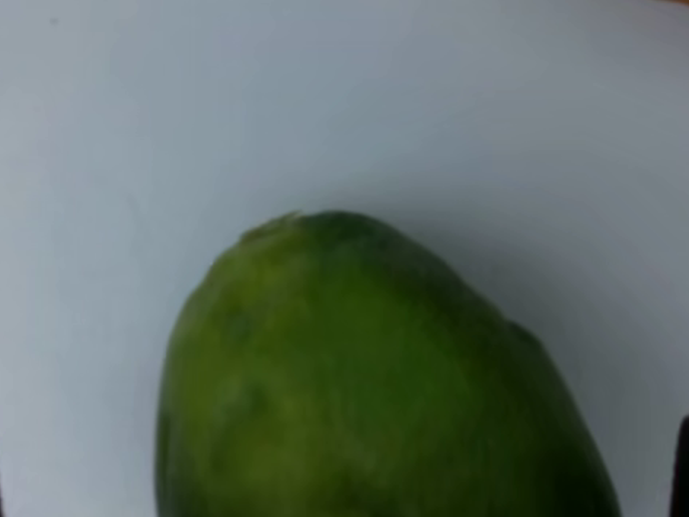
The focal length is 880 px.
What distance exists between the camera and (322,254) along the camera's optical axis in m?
0.12

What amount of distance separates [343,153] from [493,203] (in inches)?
1.23

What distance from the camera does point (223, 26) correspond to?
0.589ft

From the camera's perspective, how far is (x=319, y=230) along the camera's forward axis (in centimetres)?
12.6

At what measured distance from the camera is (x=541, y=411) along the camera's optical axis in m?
0.12

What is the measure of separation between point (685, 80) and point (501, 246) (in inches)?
1.89

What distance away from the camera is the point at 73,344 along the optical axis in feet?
0.58

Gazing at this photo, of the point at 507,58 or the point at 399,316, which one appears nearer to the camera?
the point at 399,316

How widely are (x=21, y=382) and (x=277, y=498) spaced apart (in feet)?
0.29

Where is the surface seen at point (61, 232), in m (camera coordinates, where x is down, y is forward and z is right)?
(-0.005, 0.178, -0.057)

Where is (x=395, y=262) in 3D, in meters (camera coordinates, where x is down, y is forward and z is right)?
(0.001, 0.123, 0.007)

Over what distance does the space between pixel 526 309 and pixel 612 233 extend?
22mm

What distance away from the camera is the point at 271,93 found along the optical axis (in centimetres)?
17.9

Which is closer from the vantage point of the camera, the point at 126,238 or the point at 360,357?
the point at 360,357

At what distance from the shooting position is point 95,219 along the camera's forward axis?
17.8 cm

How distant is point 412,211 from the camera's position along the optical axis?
0.18 meters

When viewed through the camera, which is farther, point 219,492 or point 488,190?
point 488,190

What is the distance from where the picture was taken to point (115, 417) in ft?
0.58

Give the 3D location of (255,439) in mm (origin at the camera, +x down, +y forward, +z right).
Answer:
(23, 111, -11)

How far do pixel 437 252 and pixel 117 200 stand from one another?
0.214ft

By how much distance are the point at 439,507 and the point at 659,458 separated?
0.264 feet
